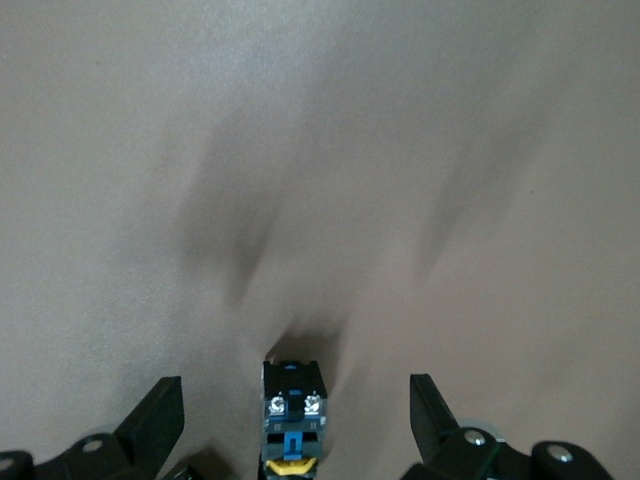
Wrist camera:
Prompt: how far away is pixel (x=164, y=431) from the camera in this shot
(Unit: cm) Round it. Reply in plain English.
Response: From where the picture was taken, pixel (x=164, y=431) is about 13 cm away.

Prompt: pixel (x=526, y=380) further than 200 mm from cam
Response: Yes.

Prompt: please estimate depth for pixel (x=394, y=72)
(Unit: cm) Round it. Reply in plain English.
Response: Along the camera's viewing axis, pixel (x=394, y=72) is 18 cm out.

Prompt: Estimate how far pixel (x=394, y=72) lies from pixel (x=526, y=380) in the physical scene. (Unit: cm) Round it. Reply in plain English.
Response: The actual distance between pixel (x=526, y=380) and pixel (x=394, y=72) is close to 20 cm.

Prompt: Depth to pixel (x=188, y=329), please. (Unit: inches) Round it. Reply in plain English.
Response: Looking through the camera, pixel (x=188, y=329) is about 8 in away.

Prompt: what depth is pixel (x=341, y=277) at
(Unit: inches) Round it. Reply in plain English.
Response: The distance from the camera to pixel (x=341, y=277) is 8 in.

